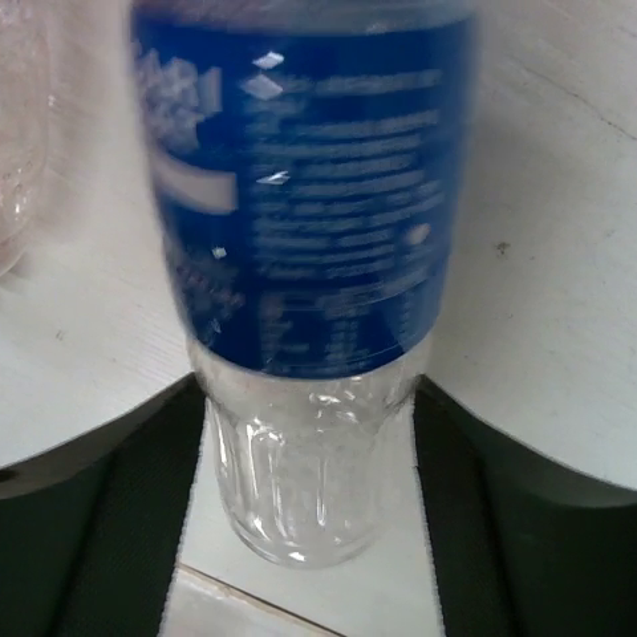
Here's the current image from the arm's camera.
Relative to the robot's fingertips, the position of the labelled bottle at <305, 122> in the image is higher.
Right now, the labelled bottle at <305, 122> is 8.5 centimeters from the gripper tips.
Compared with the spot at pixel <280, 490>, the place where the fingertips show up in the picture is higher.
